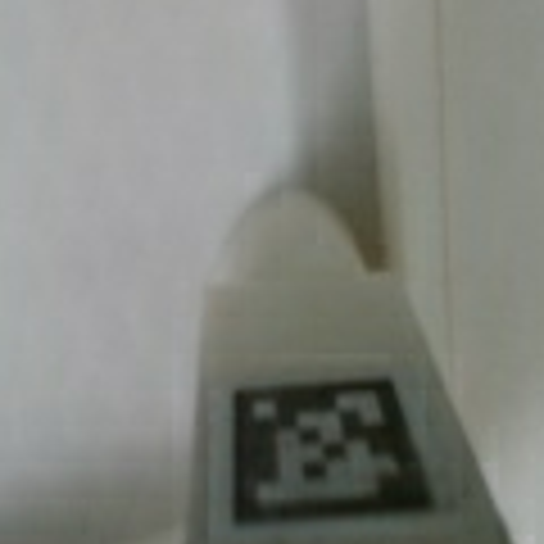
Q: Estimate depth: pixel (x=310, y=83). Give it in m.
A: 0.128 metres
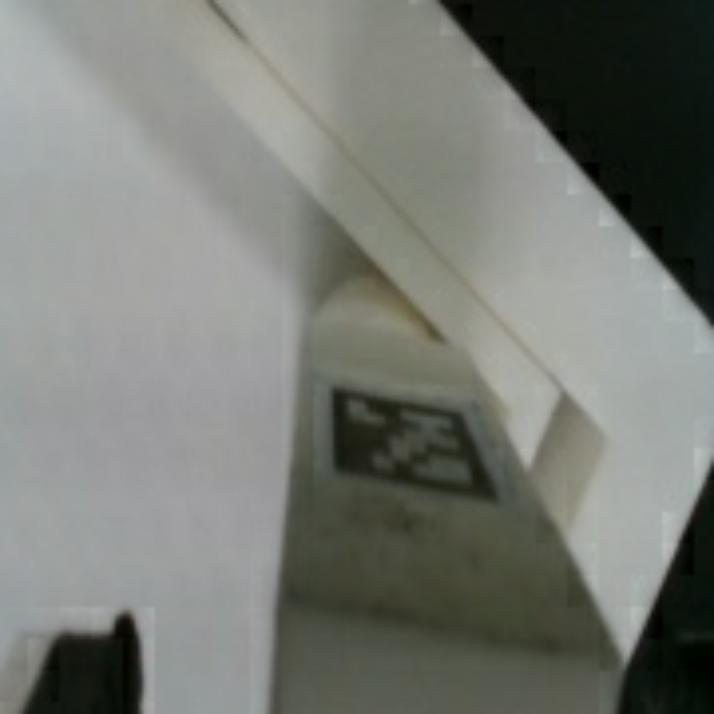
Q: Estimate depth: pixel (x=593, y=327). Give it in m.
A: 0.113 metres
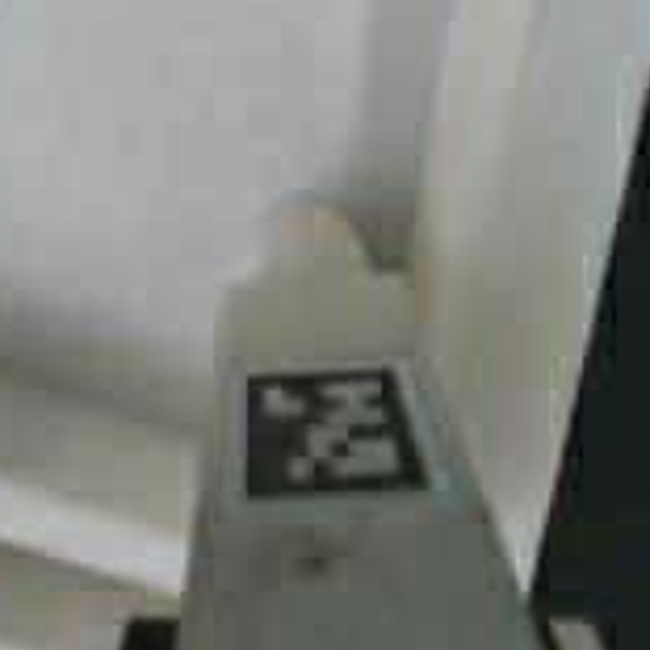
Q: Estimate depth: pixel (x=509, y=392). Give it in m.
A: 0.115 metres
